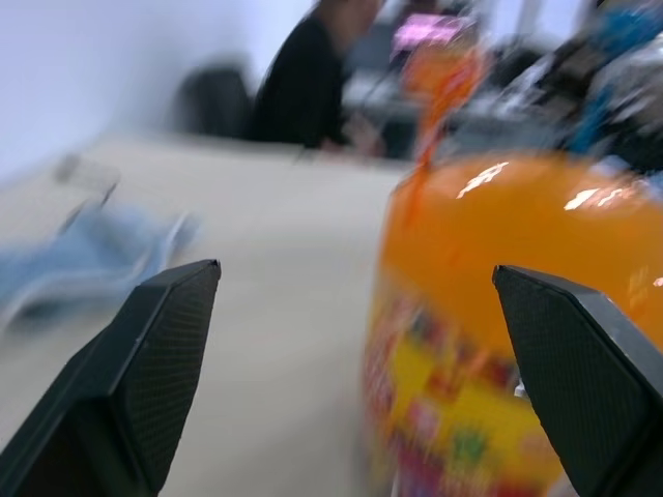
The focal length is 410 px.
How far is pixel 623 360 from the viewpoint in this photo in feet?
0.198

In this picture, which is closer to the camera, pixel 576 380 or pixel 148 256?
pixel 576 380

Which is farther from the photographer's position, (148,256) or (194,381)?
(148,256)

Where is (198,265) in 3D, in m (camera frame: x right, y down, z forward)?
(-0.030, 0.004, 0.093)

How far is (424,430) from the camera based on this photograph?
0.549 feet

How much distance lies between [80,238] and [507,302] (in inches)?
15.17

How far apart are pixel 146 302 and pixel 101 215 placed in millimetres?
383

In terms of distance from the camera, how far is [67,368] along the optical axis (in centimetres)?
6.0

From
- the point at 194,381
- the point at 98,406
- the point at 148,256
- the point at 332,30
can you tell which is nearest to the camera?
the point at 98,406

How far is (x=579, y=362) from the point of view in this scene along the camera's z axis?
2.69 inches

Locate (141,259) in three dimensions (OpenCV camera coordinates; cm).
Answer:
(-18.6, 1.0, 39.9)

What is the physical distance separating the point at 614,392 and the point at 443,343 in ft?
0.289

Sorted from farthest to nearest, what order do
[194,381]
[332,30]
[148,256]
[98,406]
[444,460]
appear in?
[332,30] → [148,256] → [444,460] → [194,381] → [98,406]

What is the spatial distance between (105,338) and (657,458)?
0.272 ft

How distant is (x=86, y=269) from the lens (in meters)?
0.346

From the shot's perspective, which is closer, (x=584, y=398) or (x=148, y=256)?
(x=584, y=398)

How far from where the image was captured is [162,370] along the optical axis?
6.8 centimetres

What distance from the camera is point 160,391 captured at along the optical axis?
6.7cm

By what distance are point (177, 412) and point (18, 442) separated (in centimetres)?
2.6

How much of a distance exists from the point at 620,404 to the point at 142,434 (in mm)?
72

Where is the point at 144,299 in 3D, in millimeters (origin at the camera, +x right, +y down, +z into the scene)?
(-33, 9, 72)

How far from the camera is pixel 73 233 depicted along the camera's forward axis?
1.217 ft

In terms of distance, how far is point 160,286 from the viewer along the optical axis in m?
0.075
